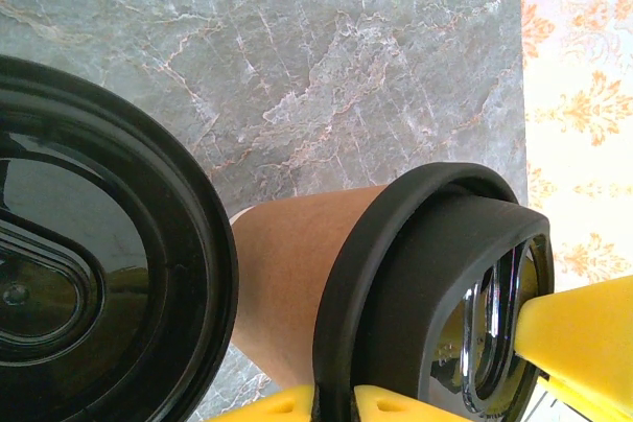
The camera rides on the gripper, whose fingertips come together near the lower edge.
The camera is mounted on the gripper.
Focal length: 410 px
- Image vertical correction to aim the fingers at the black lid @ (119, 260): up
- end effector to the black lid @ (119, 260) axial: 0.9 inches
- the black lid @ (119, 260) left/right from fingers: left: 2.1 inches
